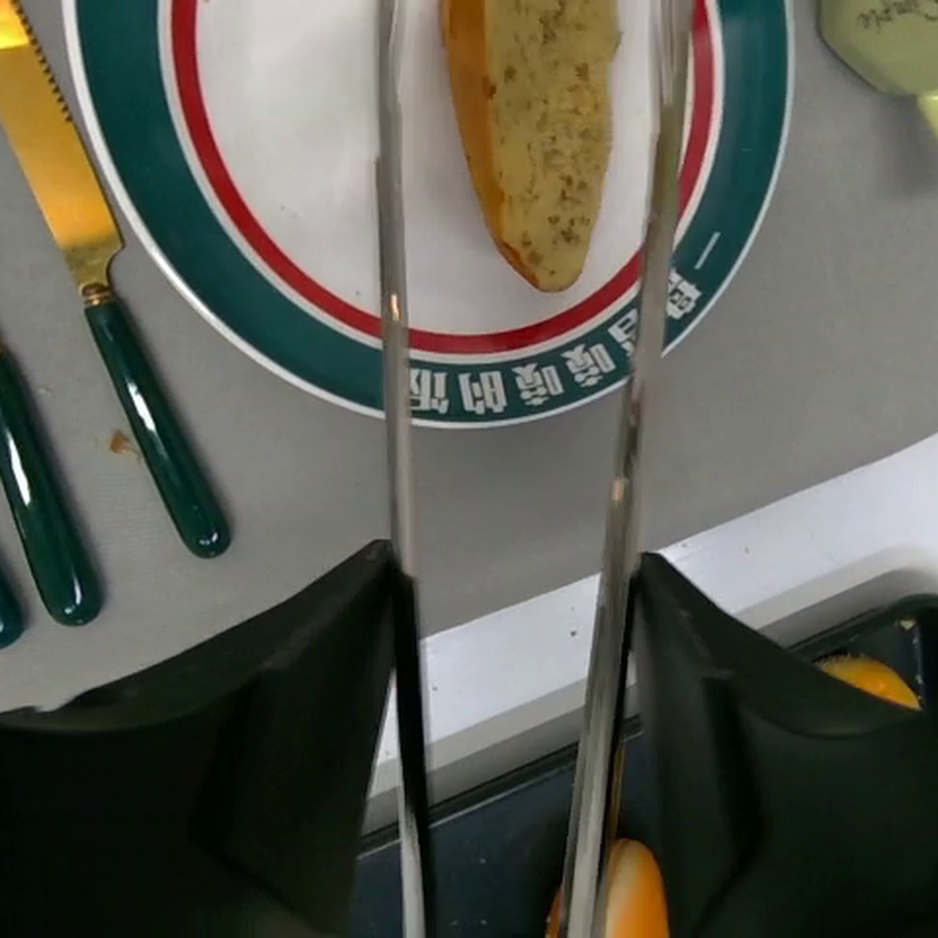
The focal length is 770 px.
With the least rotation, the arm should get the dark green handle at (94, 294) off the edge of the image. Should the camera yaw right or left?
Right
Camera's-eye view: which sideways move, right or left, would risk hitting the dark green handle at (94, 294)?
Left
